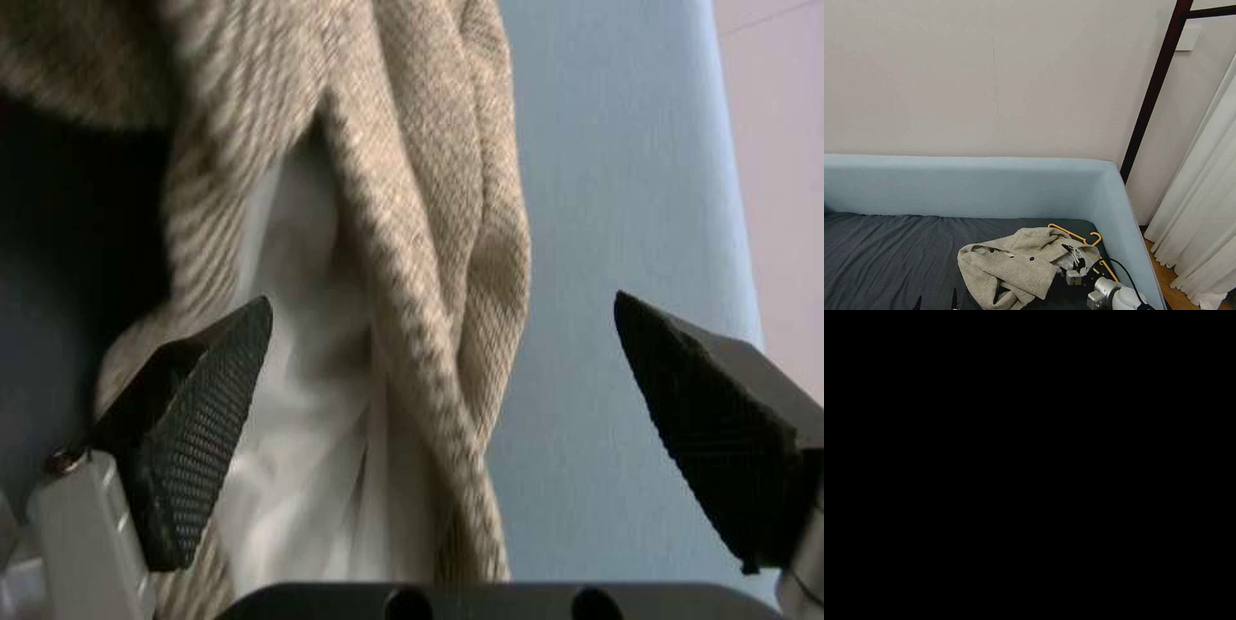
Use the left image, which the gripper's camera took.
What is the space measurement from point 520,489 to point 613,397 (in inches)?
4.85

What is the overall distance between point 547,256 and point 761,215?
0.290 metres

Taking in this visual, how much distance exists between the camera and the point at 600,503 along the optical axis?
0.431 metres

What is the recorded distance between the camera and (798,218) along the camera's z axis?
50.1 cm

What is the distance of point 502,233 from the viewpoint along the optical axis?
0.774ft

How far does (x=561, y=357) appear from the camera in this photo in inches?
18.11

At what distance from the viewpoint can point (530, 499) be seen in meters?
0.456

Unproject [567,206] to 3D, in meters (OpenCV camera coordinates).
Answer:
(0.183, -0.091, 0.475)

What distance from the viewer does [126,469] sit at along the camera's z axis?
0.072 m

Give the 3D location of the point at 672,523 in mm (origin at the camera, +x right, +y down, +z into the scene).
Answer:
(260, 154, 407)

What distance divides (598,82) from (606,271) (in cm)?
16.7

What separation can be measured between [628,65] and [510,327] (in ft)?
1.184

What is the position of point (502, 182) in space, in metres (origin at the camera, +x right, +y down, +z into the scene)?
(0.053, -0.054, 0.232)

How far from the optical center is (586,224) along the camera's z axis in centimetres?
46.6

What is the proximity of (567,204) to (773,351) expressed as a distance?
0.950 ft

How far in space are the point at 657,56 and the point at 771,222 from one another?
0.220m

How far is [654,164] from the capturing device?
1.478ft

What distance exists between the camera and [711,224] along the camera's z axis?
43.2cm
